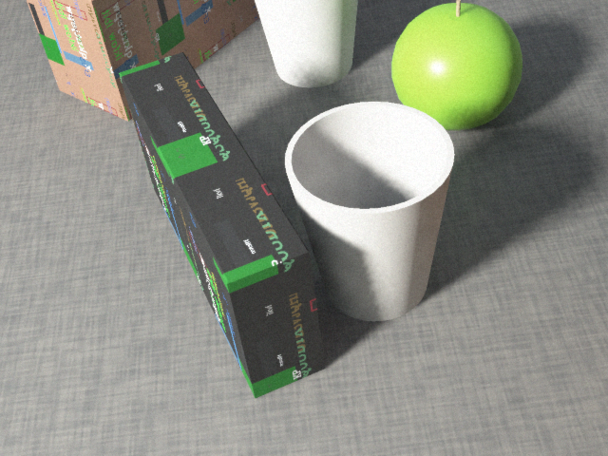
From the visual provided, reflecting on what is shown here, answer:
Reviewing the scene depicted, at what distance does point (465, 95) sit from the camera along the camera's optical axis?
499 millimetres

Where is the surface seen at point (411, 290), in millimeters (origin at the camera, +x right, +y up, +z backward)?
(54, -31, -434)

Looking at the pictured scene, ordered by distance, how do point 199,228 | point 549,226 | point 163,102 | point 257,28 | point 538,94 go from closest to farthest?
point 199,228, point 163,102, point 549,226, point 538,94, point 257,28

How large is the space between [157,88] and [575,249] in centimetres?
24.0

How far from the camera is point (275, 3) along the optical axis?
1.769 feet

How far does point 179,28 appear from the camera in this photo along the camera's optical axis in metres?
0.59

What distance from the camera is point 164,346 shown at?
0.45 metres

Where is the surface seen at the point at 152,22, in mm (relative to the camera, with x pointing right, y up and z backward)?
(-99, 134, -566)

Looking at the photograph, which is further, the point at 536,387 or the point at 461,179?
the point at 461,179

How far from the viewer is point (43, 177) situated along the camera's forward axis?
553 mm

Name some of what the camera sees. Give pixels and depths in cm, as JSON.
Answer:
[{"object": "cup", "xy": [371, 174], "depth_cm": 45.1}]

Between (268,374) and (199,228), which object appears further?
(268,374)

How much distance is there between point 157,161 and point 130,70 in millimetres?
59

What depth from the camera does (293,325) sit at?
15.57 inches

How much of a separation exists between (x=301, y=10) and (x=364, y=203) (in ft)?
0.48

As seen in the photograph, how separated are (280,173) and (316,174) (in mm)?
100

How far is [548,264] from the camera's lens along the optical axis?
462 millimetres

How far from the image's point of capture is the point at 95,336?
458 mm
